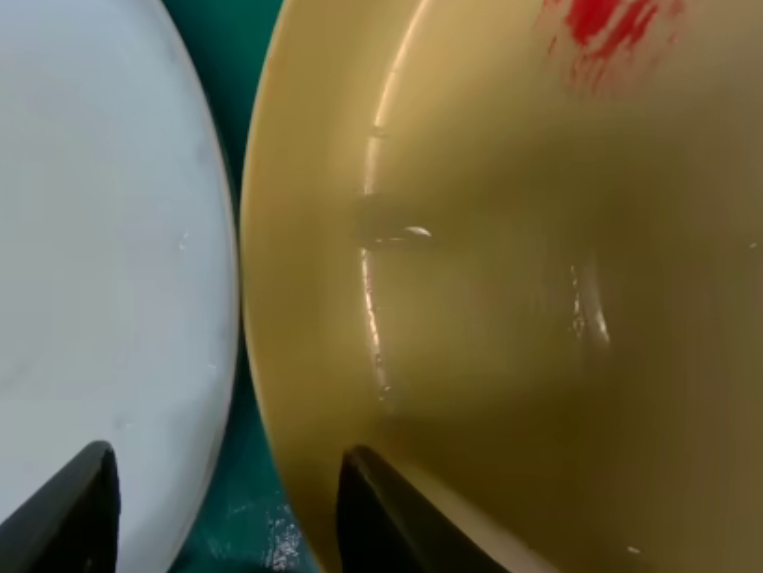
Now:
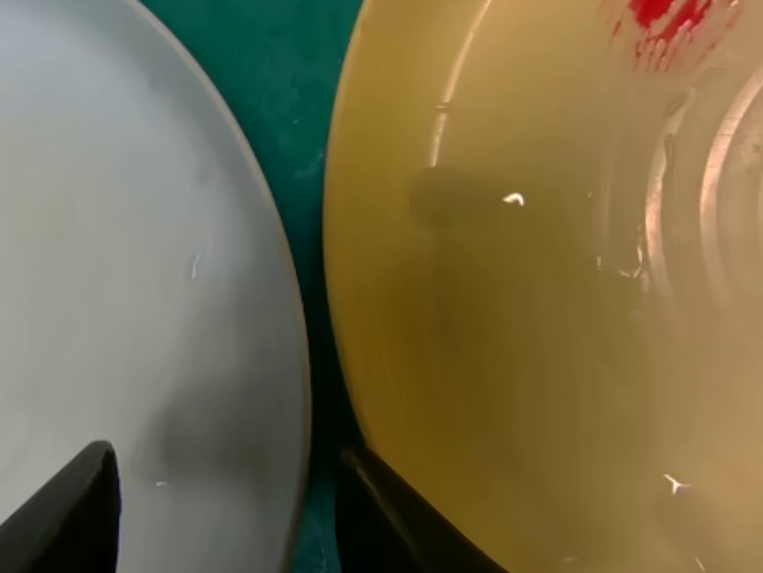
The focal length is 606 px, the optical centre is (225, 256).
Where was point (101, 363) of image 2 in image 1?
[97, 307]
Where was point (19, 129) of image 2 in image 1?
[56, 75]
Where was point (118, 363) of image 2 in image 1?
[111, 310]
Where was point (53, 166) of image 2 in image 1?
[79, 117]
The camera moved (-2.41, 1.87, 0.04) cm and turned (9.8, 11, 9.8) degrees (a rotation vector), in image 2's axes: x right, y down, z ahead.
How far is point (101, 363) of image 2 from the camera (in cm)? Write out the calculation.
Same point in image 1: (97, 307)
Lens distortion: small
Corrected for the turn = (97, 307) rotated by (-9.8, -11, -9.8) degrees = (-16, 454)
Parallax in x = -16 - 101 = -117 px
Pixels from centre = -16 - 225 = -241 px
Depth = (focal length * move right - pixels from centre * move ahead) / parallax = (606 * (-2.41) - (-241) * 0.04) / (-117) = (-1460.46 - (-9.64)) / (-117) = -1450.82 / (-117) = 12.4 cm
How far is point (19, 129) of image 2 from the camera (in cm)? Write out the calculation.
Same point in image 1: (56, 75)
Lens distortion: small
Corrected for the turn = (56, 75) rotated by (-9.8, -11, -9.8) degrees = (-92, 216)
Parallax in x = -92 - 19 = -111 px
Pixels from centre = -92 - 225 = -317 px
Depth = (focal length * move right - pixels from centre * move ahead) / parallax = (606 * (-2.41) - (-317) * 0.04) / (-111) = (-1460.46 - (-12.68)) / (-111) = -1447.78 / (-111) = 13.0 cm
